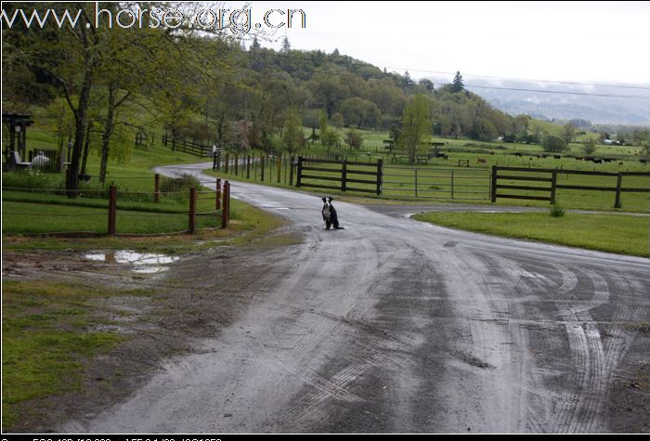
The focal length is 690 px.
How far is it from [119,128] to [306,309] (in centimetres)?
1752

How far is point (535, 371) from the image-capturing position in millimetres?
7744

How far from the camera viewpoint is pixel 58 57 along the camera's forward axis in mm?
21547

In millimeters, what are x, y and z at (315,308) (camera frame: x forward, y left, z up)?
(10442, 148, -1337)

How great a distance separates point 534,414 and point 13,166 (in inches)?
1045

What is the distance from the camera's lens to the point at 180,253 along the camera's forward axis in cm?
1483

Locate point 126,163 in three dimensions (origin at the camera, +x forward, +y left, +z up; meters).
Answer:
(48.82, 14.03, 4.01)

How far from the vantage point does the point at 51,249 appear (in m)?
14.0

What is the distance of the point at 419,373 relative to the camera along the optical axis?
7.52 metres

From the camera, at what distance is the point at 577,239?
63.3 feet

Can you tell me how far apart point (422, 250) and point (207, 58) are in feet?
27.9

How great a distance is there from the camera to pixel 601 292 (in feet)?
40.2

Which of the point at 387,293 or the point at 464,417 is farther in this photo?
the point at 387,293

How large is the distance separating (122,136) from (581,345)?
68.1 feet

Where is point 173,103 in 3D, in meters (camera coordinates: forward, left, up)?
(23.13, 5.09, 3.92)

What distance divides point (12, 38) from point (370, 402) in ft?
55.5

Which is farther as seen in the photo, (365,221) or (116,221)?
(365,221)

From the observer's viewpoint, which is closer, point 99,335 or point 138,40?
point 99,335

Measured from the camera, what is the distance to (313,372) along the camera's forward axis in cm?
744

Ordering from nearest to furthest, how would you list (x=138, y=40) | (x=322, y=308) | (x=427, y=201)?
(x=322, y=308) → (x=138, y=40) → (x=427, y=201)

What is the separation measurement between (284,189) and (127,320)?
85.6ft

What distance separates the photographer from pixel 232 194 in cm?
3023

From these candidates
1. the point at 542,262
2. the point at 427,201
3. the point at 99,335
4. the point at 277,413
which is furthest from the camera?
the point at 427,201
